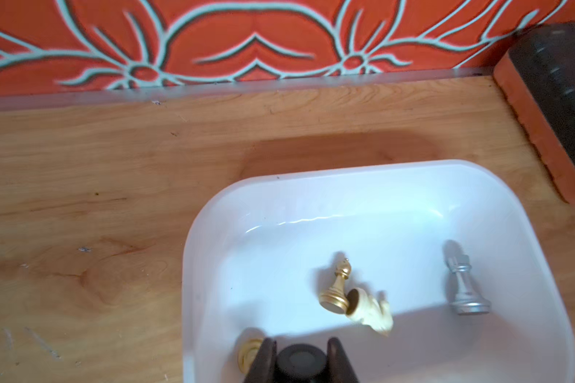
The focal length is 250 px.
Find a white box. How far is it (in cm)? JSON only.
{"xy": [189, 264], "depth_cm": 14.4}
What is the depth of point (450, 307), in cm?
22.0
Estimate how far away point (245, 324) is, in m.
0.194
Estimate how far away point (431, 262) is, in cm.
22.9
